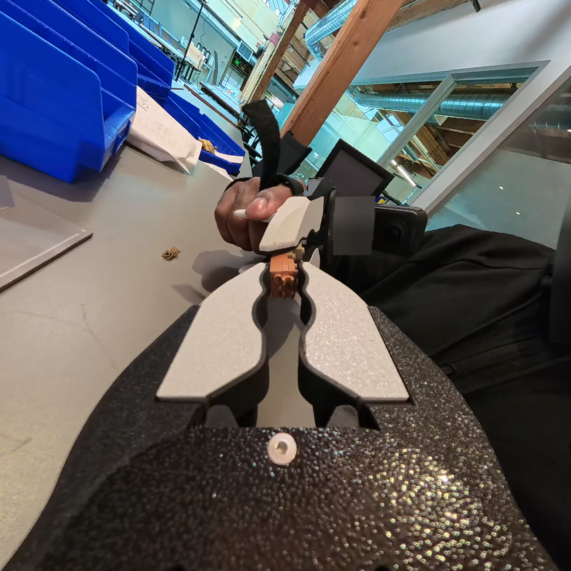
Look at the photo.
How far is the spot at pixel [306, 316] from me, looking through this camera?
4.0 in
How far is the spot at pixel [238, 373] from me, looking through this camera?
2.7 in
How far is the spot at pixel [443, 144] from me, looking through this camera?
157.3 in
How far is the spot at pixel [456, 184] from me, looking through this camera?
77.6 in
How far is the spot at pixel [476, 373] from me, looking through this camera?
9.6 in
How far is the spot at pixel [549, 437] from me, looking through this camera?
7.6 in
